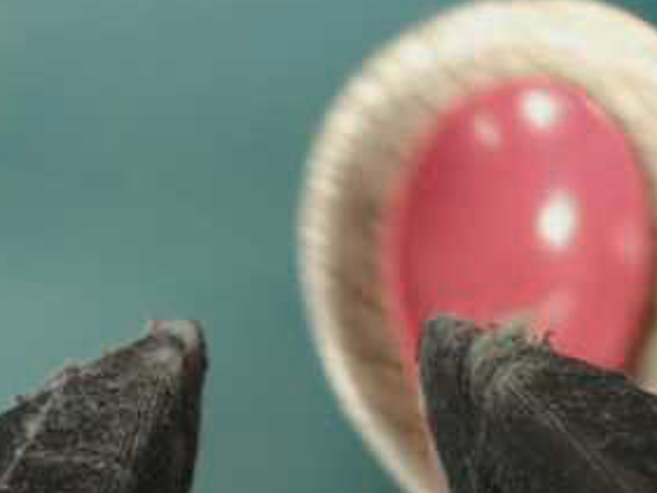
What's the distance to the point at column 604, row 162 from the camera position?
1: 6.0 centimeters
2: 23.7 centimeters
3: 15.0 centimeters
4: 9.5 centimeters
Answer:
2: 23.7 centimeters
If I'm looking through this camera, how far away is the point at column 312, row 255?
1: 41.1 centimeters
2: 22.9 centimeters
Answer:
2: 22.9 centimeters
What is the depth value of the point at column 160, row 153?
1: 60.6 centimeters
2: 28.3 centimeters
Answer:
2: 28.3 centimeters
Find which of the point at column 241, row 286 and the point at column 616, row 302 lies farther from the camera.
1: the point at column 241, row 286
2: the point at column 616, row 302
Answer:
1: the point at column 241, row 286
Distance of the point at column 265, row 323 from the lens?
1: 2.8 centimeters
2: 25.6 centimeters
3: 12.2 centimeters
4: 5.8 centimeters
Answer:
2: 25.6 centimeters
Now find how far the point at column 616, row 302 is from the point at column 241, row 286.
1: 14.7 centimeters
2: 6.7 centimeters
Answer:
2: 6.7 centimeters
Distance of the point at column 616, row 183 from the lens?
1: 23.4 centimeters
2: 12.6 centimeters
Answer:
1: 23.4 centimeters
